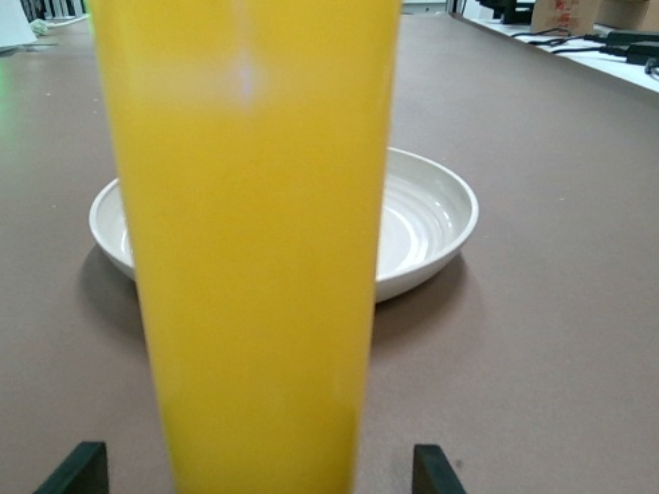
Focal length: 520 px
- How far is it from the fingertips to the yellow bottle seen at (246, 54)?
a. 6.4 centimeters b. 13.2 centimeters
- b.
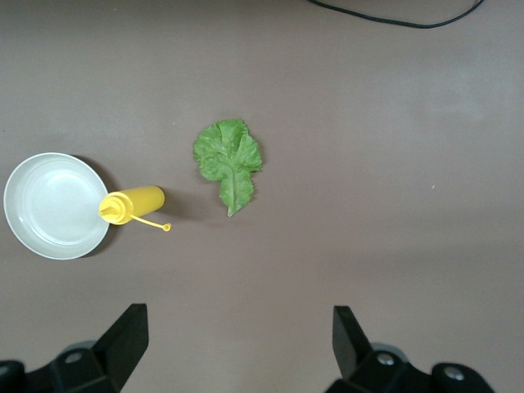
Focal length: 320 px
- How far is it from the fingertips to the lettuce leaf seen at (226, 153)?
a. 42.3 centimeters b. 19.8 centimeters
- a.
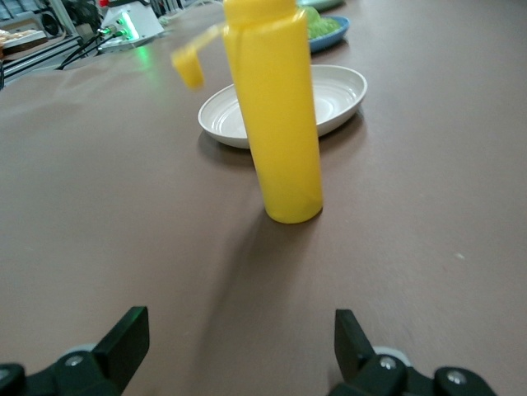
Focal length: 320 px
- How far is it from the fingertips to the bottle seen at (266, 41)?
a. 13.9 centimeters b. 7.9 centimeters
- a.
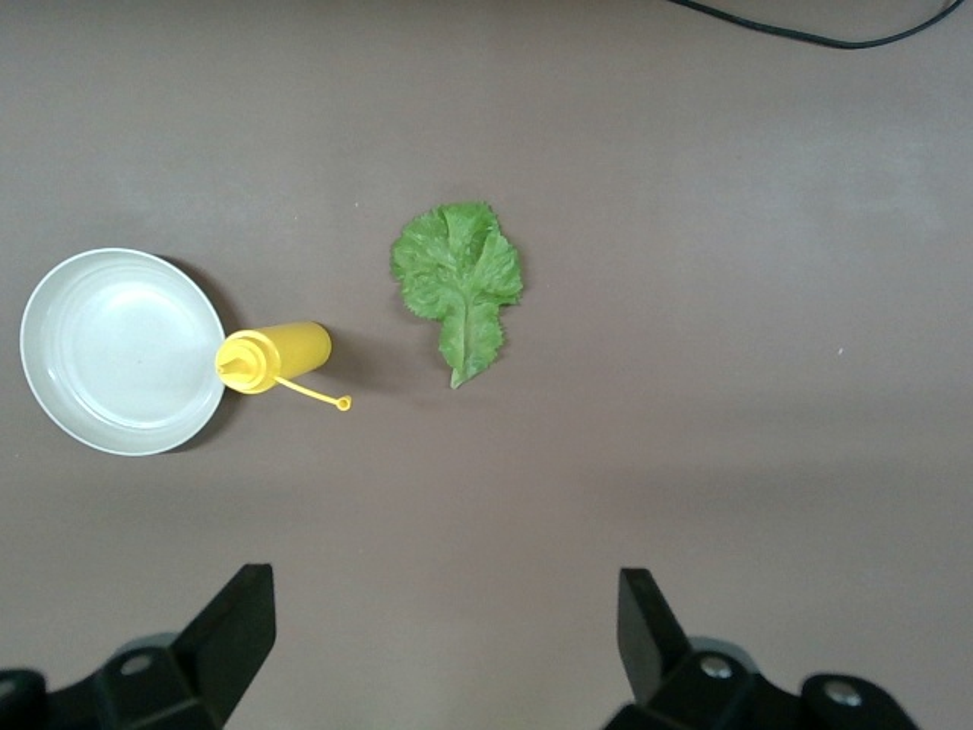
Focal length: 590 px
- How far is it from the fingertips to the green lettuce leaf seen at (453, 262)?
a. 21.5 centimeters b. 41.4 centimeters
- b.
